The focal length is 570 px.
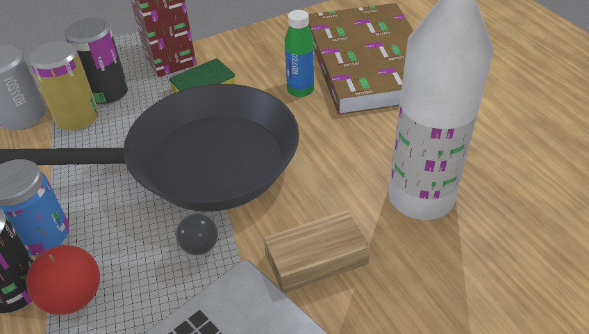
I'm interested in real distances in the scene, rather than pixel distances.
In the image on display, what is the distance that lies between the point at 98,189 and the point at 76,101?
0.146 metres

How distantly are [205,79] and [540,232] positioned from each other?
1.758ft

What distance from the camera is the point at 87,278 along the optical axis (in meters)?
0.621

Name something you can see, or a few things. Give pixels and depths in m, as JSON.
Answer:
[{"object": "jar", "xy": [31, 206], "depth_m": 0.651}, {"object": "block", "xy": [316, 251], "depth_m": 0.659}, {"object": "can", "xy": [64, 85], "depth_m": 0.809}, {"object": "book", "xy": [362, 55], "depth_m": 0.934}]

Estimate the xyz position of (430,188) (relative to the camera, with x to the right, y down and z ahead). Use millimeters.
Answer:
(164, 26, 687)

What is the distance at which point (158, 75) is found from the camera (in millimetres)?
958

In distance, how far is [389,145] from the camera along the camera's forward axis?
2.721 ft

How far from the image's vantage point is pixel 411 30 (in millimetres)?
980

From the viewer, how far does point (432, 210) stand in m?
0.717

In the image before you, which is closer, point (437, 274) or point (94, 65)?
point (437, 274)

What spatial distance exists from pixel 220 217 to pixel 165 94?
0.285 m

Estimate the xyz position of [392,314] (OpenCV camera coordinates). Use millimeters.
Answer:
(110, 164, 637)

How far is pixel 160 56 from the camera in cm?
93.6

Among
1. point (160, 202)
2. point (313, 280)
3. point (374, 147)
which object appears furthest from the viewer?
point (374, 147)

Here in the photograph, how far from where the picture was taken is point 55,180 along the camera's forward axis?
798 mm

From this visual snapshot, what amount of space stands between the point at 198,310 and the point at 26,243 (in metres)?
0.232

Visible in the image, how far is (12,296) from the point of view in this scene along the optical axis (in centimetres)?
63.3

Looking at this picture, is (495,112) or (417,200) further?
(495,112)
